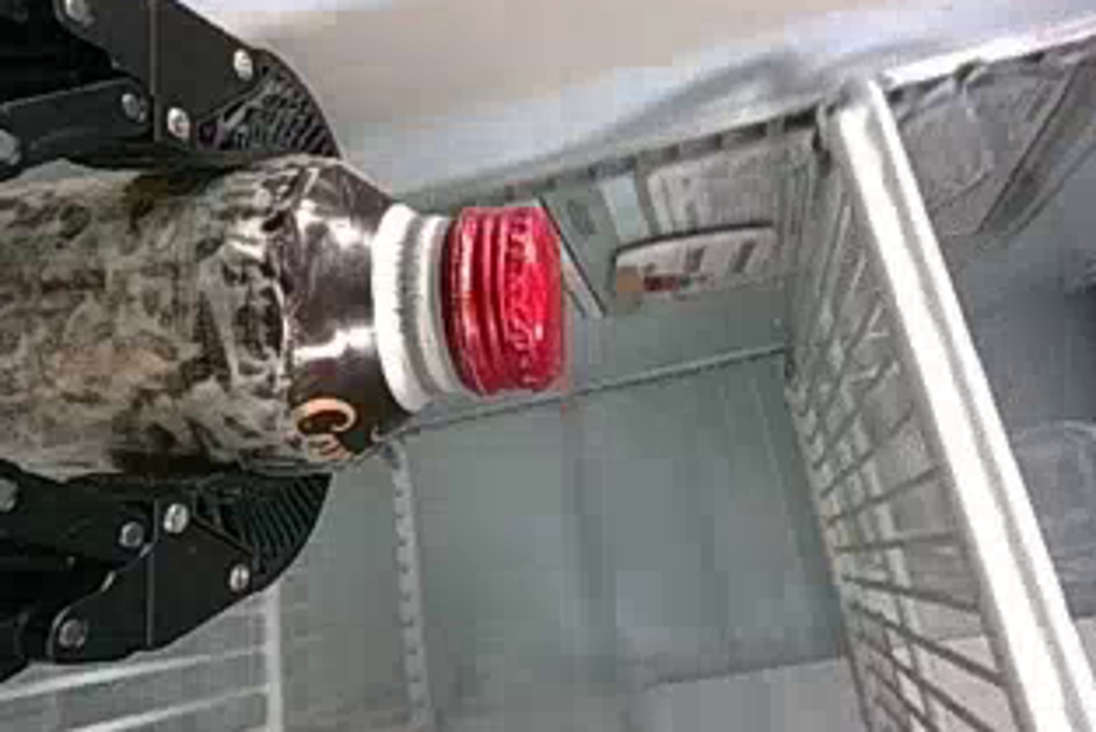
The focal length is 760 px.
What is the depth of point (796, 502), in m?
0.494
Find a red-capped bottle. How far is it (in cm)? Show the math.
Pixel: (215, 320)
Edge pixels: (254, 166), (258, 467)
Size in the image = sqrt((258 - 254)**2 + (467 - 166)**2) = 301 px
Real size ~ 5.6 cm
Distance = focal length * real size / size in the image = 760 * 5.6 / 301 = 14.1 cm
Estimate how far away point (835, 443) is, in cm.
38.6
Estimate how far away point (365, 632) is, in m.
0.476
